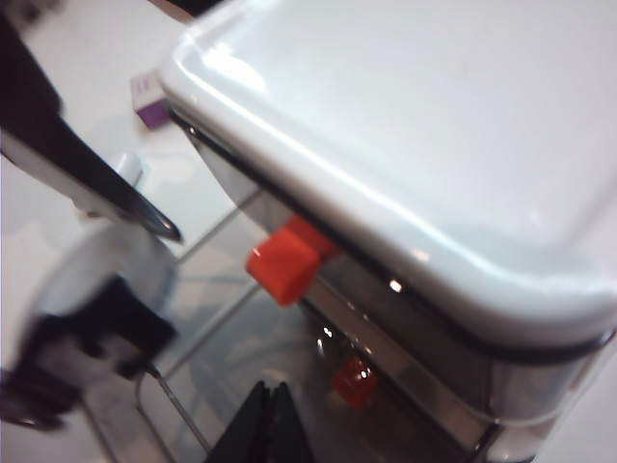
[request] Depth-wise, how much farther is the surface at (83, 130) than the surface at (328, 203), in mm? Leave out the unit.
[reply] 351
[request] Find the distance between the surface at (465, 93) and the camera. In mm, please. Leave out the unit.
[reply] 89
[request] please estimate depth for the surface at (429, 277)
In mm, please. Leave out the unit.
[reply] 72
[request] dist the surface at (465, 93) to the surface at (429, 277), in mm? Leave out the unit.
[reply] 41
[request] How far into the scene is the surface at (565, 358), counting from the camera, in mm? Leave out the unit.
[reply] 71
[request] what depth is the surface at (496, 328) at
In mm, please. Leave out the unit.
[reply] 69
